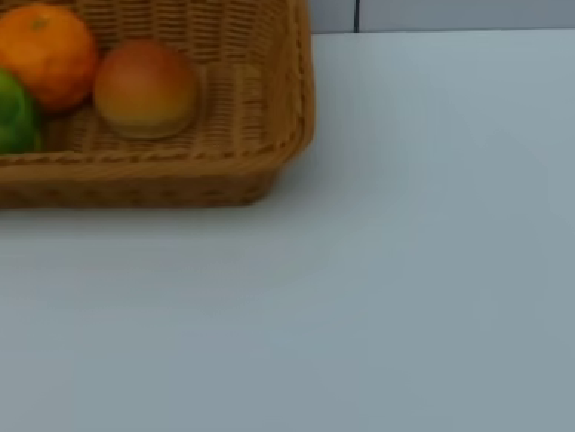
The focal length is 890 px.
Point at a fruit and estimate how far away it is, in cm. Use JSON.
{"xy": [37, 40], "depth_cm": 57.5}
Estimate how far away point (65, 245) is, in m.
0.554
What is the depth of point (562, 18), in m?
0.660
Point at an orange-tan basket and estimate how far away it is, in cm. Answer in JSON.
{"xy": [239, 21], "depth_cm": 62.6}
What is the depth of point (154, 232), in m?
0.558
